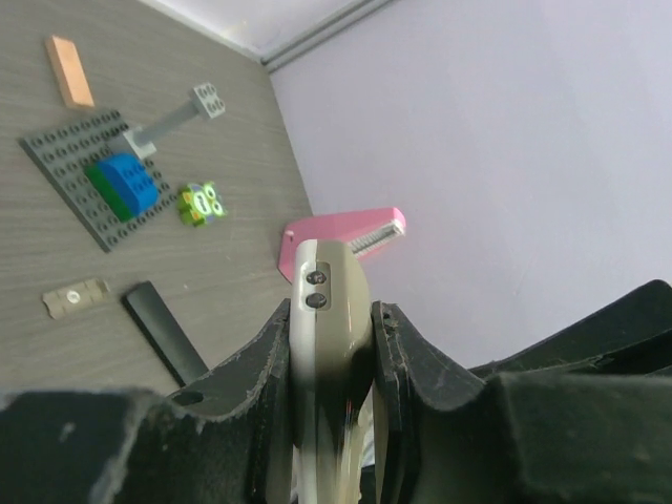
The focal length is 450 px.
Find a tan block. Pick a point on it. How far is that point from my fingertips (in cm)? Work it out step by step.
Where the fingertips would meet: at (340, 309), depth ≈ 14.9 cm
Tan block: at (69, 71), depth ≈ 47.5 cm
Forward = object depth - fingertip depth = 47.5 - 14.9 = 32.6 cm
Right of the fingertips ≈ -29.3 cm
Down from the fingertips ≈ -21.1 cm
Straight-line distance = √(forward² + right² + down²) = √(32.6² + (-29.3)² + (-21.1)²) = 48.6 cm
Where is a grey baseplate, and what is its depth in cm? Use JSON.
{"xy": [62, 168], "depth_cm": 43.6}
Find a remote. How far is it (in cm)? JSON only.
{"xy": [327, 275], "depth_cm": 12.0}
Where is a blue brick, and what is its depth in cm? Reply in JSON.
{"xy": [127, 181], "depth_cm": 45.4}
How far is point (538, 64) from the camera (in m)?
0.754
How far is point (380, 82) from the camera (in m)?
0.863
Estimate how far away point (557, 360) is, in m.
0.176
